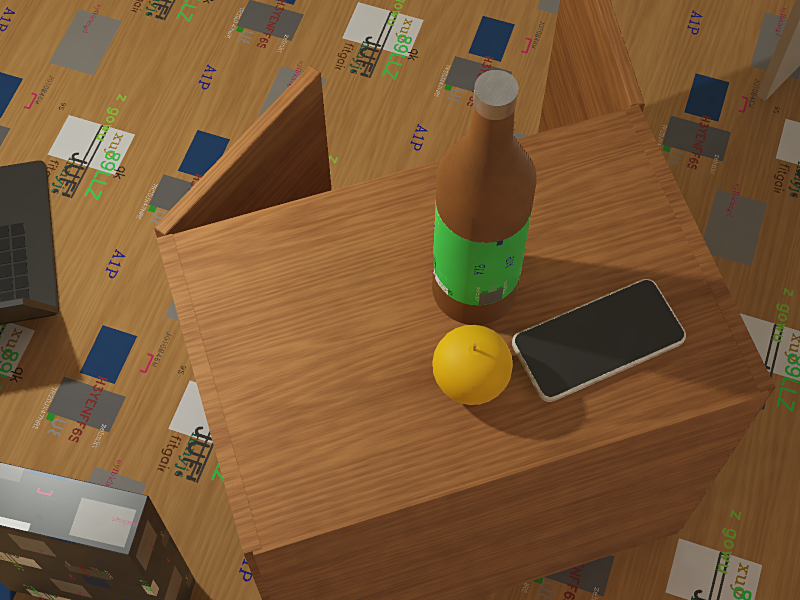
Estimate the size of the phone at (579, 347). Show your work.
True size ≈ 14.1 cm
Opposite edges: (526, 371), (670, 307)
Apparent size = sqrt((670 - 526)^2 + (371 - 307)^2) = 158 px
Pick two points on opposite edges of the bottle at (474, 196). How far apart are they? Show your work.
True size ≈ 7.3 cm
Opposite edges: (436, 194), (532, 200)
Apparent size = sqrt((532 - 436)^2 + (200 - 194)^2) = 96 px
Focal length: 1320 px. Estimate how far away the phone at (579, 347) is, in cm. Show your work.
Depth = focal length * true size / apparent size = 1320 * 14.1 / 158 = 117.8 cm
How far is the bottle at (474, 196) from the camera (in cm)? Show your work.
Depth = focal length * true size / apparent size = 1320 * 7.3 / 96 = 100.4 cm
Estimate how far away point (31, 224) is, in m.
1.67
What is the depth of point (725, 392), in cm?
112.9
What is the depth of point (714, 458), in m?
1.26
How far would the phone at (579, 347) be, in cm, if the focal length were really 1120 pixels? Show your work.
Depth = focal length * true size / apparent size = 1120 * 14.1 / 158 = 99.9 cm
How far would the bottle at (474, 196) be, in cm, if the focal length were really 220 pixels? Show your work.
Depth = focal length * true size / apparent size = 220 * 7.3 / 96 = 16.7 cm
